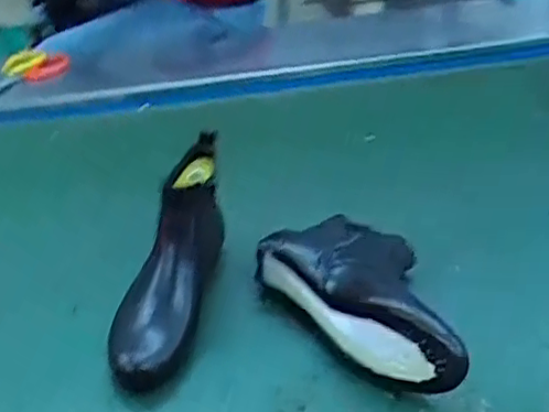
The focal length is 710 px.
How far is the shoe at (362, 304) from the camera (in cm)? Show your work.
Edge pixels: (276, 231), (458, 386)
True size across the view ≈ 24.1 cm
Size in pixels = √((458 - 276)² + (386 - 231)²) = 239 px
Depth = focal length × true size / size in pixels = 710 × 24.1 / 239 = 71.6 cm
